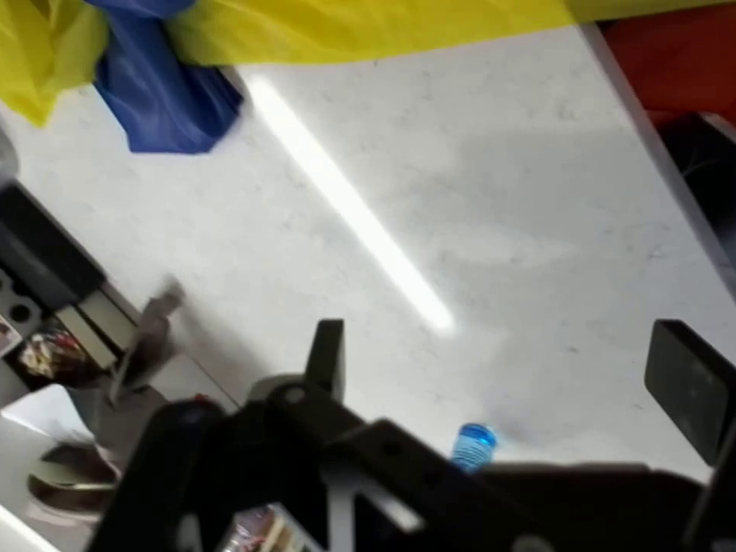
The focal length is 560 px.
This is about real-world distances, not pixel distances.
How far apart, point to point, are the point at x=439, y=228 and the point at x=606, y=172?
The distance is about 0.103 meters.
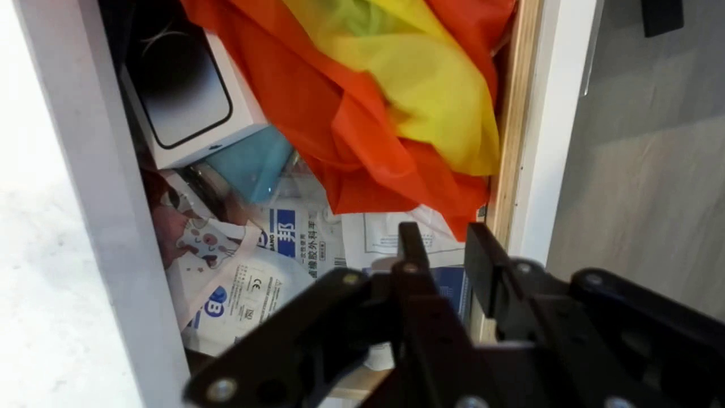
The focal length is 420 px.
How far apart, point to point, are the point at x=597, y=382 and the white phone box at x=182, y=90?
The distance is about 0.322 meters.
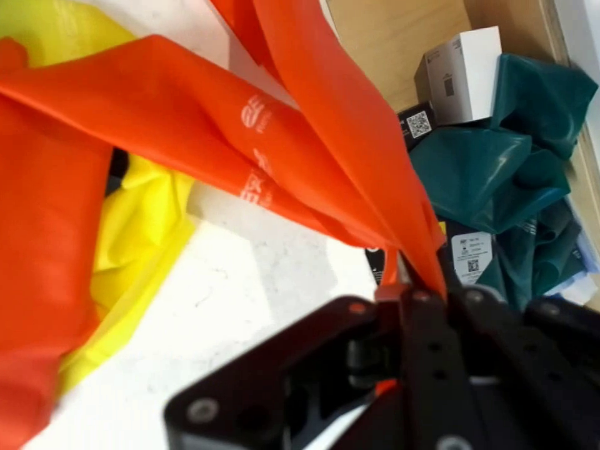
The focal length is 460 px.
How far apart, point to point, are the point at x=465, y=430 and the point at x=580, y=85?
The distance is about 0.401 meters.
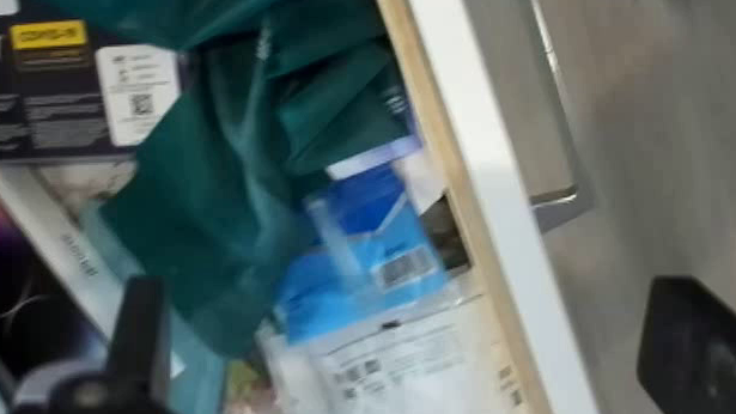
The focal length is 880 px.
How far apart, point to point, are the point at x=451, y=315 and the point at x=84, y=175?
The distance is about 0.227 meters.
